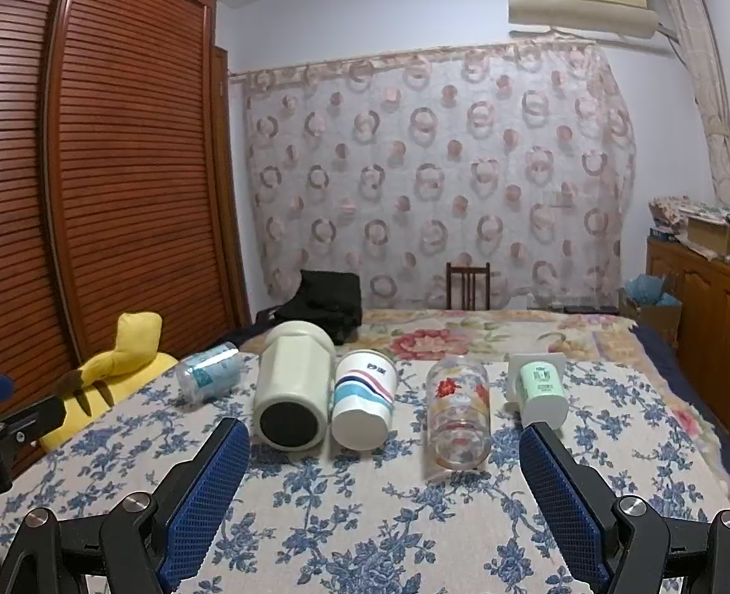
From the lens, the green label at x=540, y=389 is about 325 mm away.
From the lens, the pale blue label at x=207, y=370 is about 438 mm away.
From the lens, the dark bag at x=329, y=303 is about 1387 mm away.
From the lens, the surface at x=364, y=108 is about 2044 mm away.
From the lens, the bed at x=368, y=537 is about 238 mm away.
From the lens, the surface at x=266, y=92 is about 2140 mm away.
